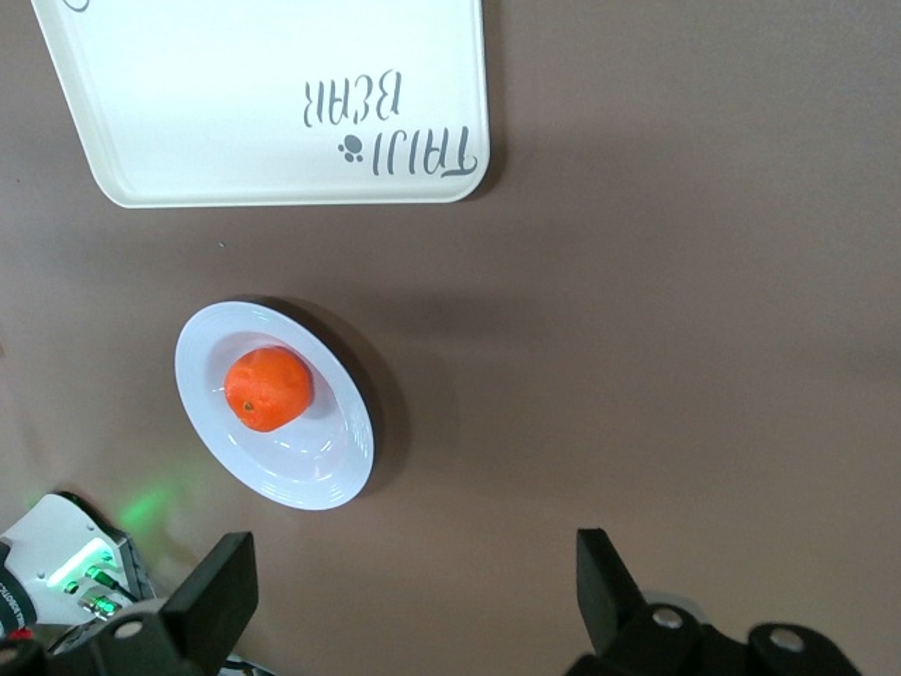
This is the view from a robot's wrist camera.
Q1. Would a small pan to the right move the plate at <311, 464> closer to the edge of the picture?
A1. yes

Q2. If you read the photo like a line of Hebrew text, does the orange at <268, 383> come after or before the middle?
A2. after

